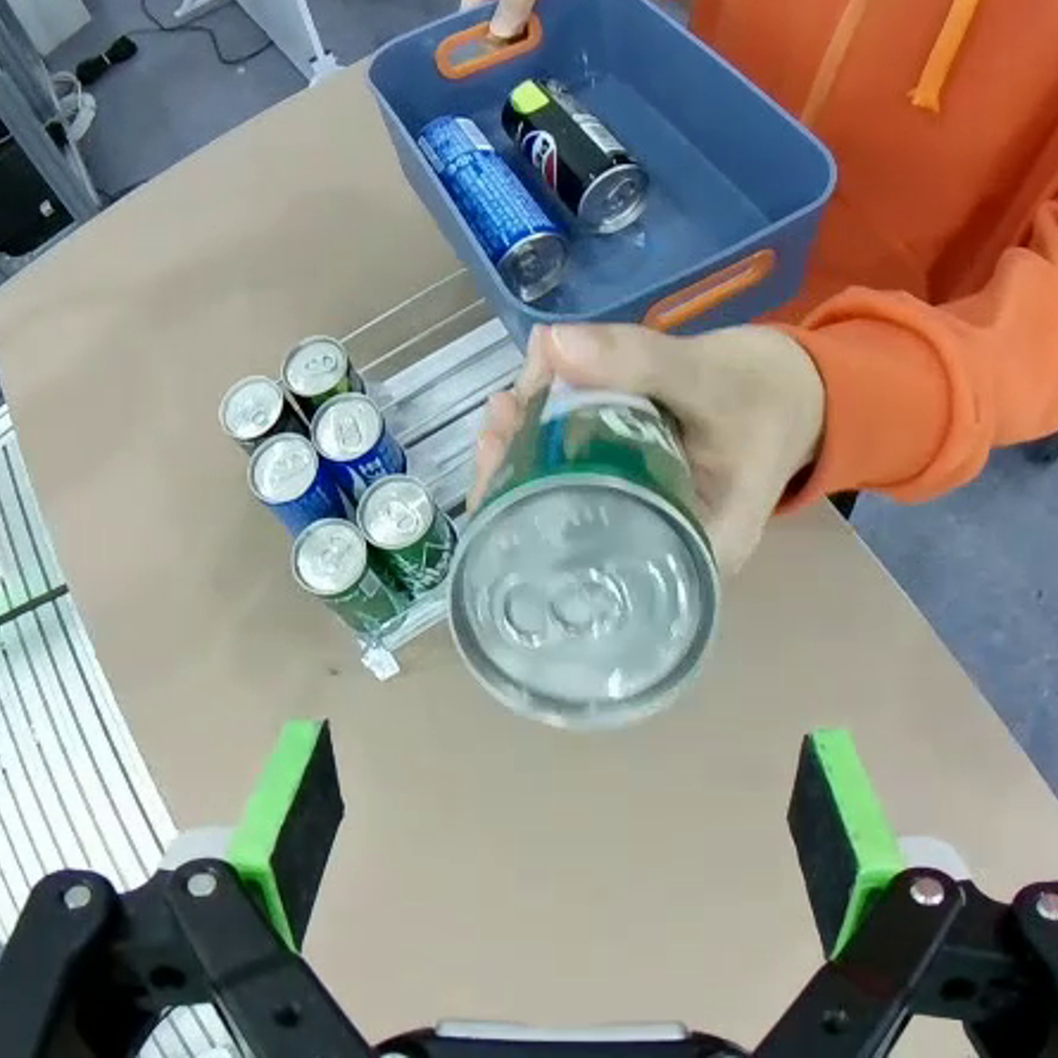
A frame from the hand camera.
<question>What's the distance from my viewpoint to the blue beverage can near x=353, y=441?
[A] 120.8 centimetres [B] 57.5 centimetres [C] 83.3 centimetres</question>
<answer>B</answer>
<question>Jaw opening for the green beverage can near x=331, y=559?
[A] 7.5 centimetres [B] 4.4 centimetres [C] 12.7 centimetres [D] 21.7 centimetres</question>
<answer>B</answer>
